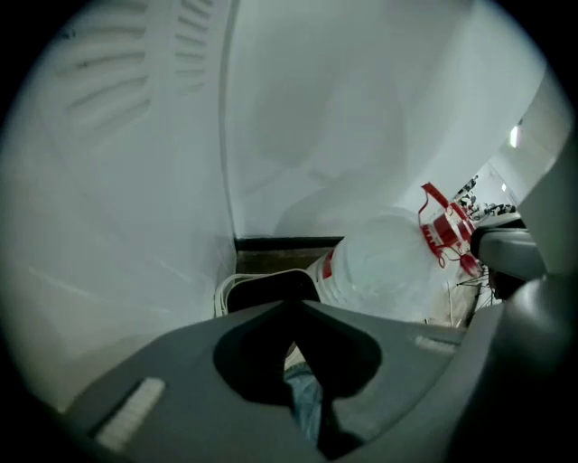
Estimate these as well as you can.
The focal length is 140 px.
closer one (the point at (339, 229), the point at (281, 175)) - the point at (281, 175)
the point at (375, 206) distance to camera - 42.0 centimeters
point-to-point distance the point at (351, 211)–the point at (366, 169) - 16.4 centimeters
the point at (278, 181) distance from viewpoint - 29.3 centimeters
